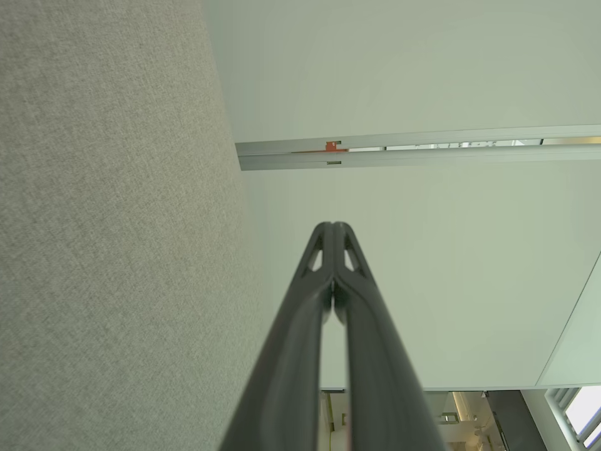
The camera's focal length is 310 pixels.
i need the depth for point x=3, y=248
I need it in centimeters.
about 13.9 cm

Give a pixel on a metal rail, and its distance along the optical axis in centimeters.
x=454, y=155, 63.7 cm

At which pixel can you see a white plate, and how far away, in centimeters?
no white plate visible

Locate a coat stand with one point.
no coat stand in view

